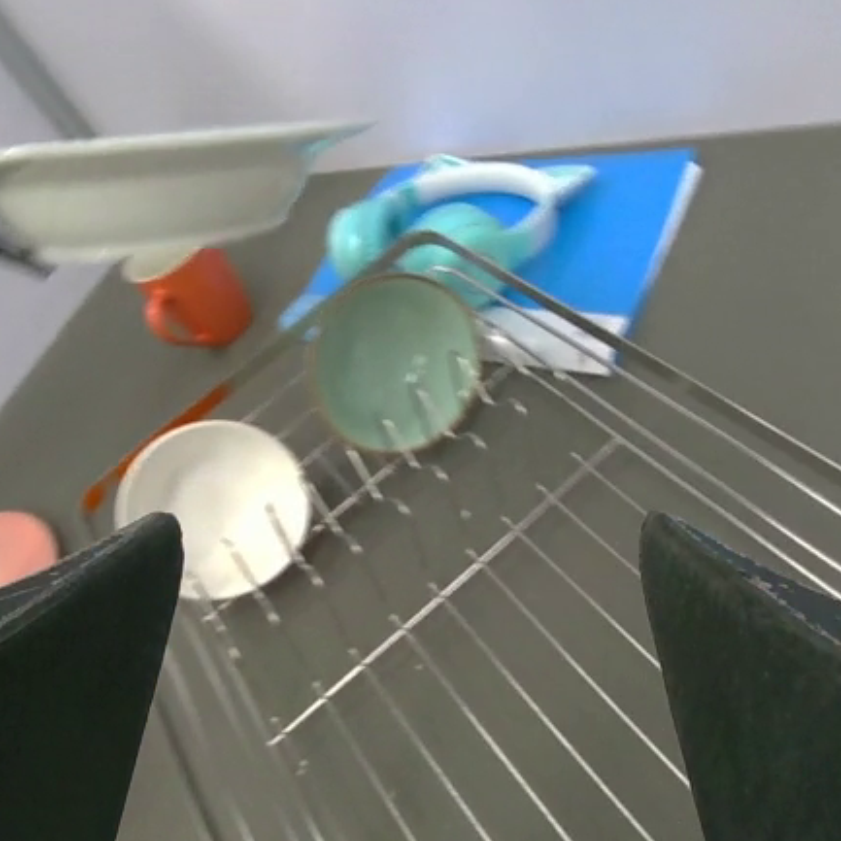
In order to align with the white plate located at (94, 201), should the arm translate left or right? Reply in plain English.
Pretty sure it's left.
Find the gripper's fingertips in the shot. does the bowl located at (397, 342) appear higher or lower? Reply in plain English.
The bowl located at (397, 342) is higher in the shot.
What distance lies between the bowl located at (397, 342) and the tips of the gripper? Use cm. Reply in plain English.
Around 38.2 cm to the bowl located at (397, 342).
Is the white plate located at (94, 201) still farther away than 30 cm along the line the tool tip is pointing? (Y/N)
N.
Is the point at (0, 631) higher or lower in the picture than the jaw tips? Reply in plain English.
In the picture, the point at (0, 631) appears lower than the jaw tips.
